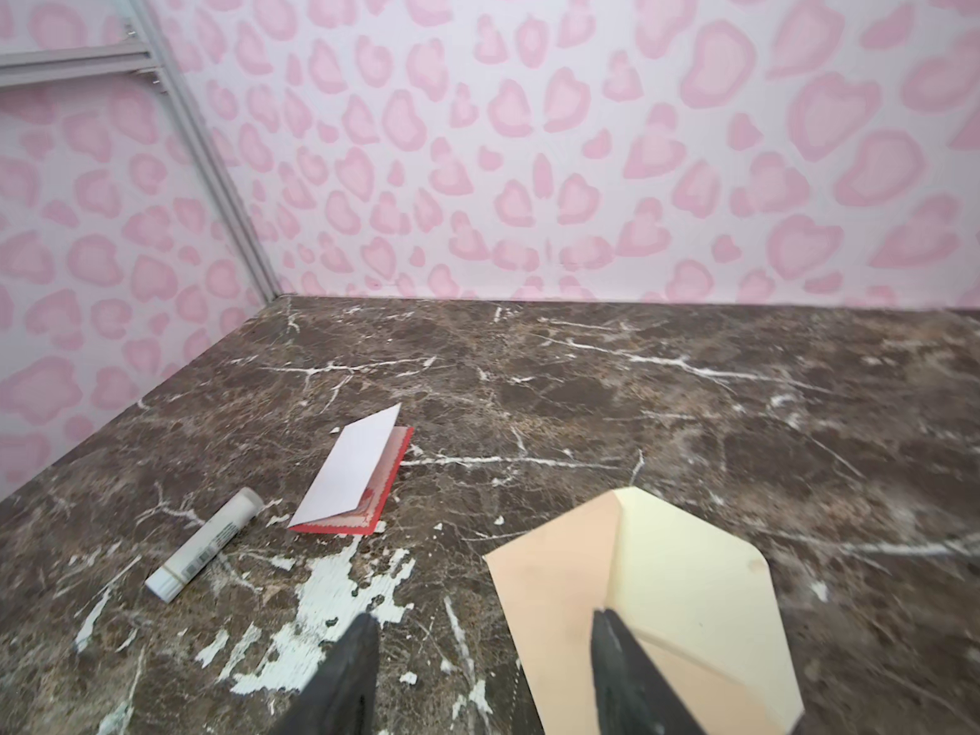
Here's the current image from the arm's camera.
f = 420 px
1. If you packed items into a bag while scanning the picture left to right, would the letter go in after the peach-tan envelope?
no
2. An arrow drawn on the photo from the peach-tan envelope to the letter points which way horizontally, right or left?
left
